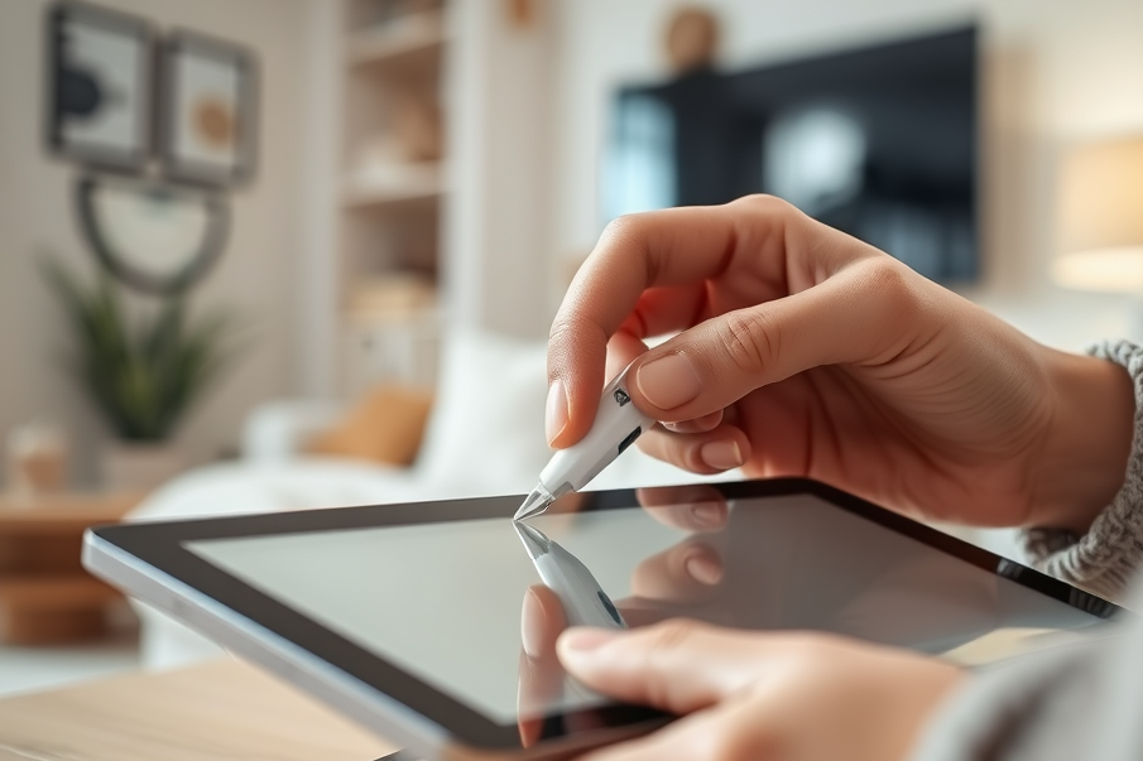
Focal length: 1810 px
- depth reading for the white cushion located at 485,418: 310 centimeters
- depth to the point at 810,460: 145 centimeters
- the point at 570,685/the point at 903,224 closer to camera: the point at 570,685
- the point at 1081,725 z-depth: 99 centimeters
